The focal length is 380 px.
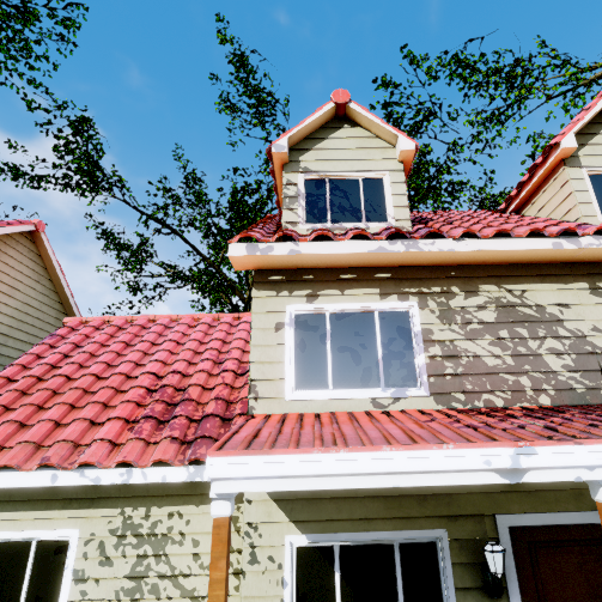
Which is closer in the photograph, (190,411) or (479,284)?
(479,284)

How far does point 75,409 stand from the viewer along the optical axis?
22.1 feet

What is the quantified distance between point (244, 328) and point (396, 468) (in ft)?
20.6

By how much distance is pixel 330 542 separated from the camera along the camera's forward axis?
15.6ft

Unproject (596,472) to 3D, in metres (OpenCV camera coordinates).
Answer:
(2.48, 1.43, 3.10)

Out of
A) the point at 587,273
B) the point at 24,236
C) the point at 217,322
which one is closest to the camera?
the point at 587,273

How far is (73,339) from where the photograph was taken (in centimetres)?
886

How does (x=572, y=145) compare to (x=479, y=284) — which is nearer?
(x=479, y=284)

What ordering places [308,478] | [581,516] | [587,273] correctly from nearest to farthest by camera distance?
[308,478], [581,516], [587,273]

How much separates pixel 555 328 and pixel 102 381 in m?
7.87

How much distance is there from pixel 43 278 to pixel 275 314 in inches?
372

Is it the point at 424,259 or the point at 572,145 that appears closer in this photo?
the point at 424,259

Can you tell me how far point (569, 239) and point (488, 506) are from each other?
393 cm

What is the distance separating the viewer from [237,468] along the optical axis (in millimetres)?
3201

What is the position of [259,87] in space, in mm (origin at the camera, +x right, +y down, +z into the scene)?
(-2486, -13020, 23288)

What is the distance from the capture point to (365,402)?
5.28 meters

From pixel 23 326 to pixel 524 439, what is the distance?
1229 centimetres

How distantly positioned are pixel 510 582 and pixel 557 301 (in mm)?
3813

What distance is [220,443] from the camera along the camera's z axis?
3538 millimetres

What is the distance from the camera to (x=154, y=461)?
5.48 meters

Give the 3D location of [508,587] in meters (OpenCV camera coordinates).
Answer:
(2.46, 3.38, 4.46)

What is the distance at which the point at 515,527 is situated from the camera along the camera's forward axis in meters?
4.73

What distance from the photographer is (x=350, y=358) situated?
18.2 feet
